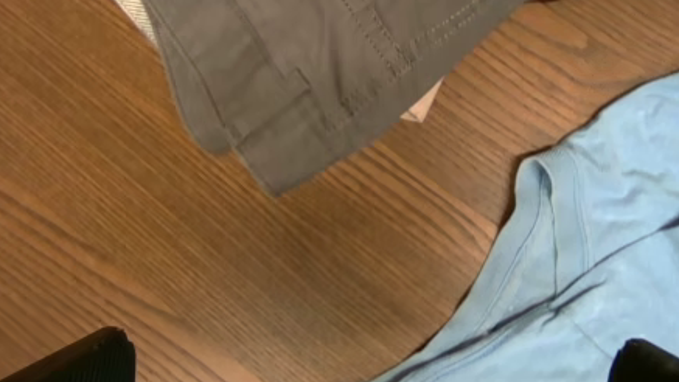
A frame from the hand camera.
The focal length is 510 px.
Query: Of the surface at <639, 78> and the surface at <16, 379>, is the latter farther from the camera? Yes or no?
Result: No
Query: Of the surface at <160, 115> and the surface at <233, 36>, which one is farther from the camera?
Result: The surface at <160, 115>
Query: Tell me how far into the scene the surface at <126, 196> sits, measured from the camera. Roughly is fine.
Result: 0.33 m
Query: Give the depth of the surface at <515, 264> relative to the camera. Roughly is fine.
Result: 0.29 m
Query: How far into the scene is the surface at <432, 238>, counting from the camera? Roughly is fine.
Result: 0.30 m
